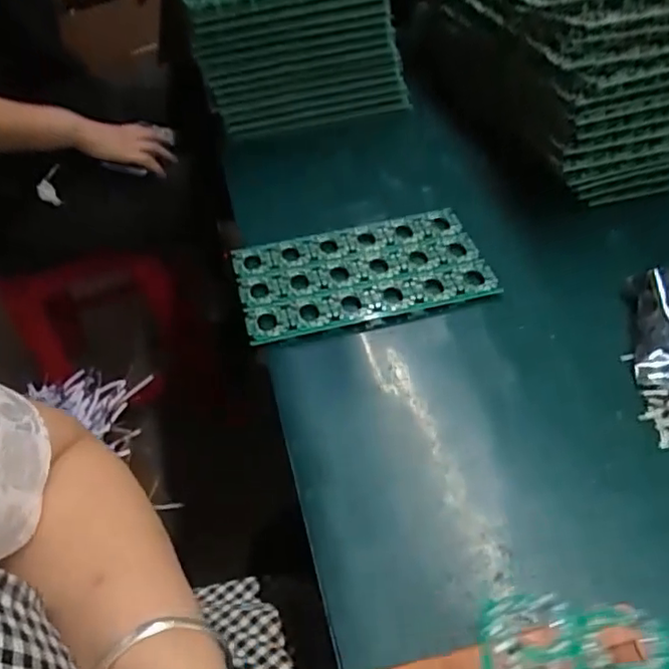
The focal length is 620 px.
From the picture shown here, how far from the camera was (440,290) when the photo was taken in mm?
513

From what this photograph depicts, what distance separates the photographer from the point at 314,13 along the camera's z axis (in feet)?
2.293

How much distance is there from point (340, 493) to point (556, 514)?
131 millimetres

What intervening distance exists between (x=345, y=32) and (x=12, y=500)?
62.9cm

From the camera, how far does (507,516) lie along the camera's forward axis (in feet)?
1.204

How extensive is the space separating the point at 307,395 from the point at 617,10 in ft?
1.262

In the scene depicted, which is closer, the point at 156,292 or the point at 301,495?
the point at 301,495

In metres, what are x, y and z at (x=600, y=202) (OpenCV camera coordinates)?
(0.239, -0.116, 0.582)

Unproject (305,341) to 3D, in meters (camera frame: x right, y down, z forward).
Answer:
(-0.023, 0.007, 0.481)

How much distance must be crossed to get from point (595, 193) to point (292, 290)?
28.6 cm

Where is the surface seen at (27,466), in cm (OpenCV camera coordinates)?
(-15.1, 6.5, 29.5)

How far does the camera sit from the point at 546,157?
56.1 centimetres

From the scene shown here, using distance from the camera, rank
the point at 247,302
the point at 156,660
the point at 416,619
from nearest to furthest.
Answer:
1. the point at 156,660
2. the point at 416,619
3. the point at 247,302

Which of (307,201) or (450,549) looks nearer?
(450,549)

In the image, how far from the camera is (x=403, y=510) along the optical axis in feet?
1.228

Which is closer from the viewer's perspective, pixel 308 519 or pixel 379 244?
pixel 308 519

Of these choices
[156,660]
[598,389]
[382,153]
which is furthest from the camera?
[382,153]

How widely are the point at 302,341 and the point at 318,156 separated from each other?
0.334 m

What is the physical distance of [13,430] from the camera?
0.296 m

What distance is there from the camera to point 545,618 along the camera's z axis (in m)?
0.258

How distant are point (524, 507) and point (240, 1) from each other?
21.70 inches

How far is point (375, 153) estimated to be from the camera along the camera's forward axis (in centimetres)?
73.1

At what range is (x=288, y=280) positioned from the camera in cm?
53.0
